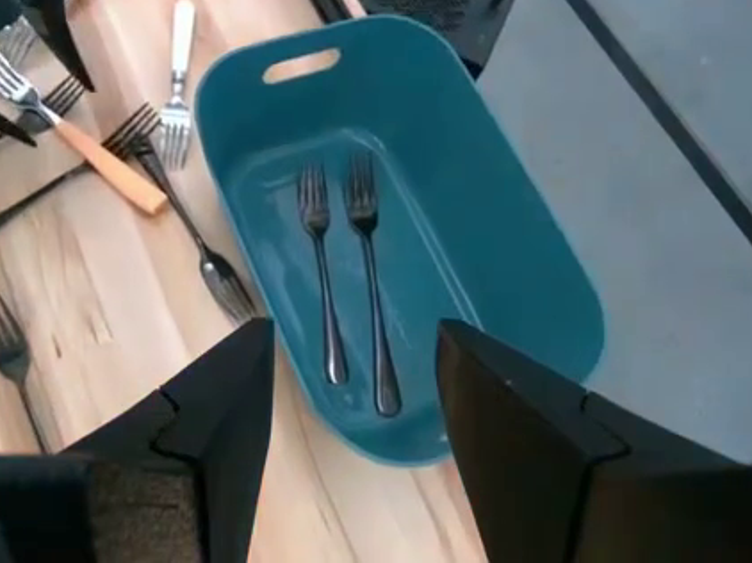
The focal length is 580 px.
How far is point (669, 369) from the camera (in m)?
1.38
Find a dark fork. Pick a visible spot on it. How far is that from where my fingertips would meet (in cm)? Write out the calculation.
Where the fingertips would meet: at (360, 343), depth ≈ 10.9 cm
Dark fork: at (362, 186), depth ≈ 48.2 cm
Ahead = object depth - fingertip depth = 48.2 - 10.9 = 37.3 cm
Right of the fingertips ≈ 3.8 cm
Down from the fingertips ≈ -6.7 cm
Distance = √(ahead² + right² + down²) = √(37.3² + 3.8² + (-6.7)²) = 38.1 cm
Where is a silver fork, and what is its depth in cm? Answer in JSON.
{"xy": [177, 114], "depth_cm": 48.2}
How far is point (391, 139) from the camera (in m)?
0.49
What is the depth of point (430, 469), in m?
0.41
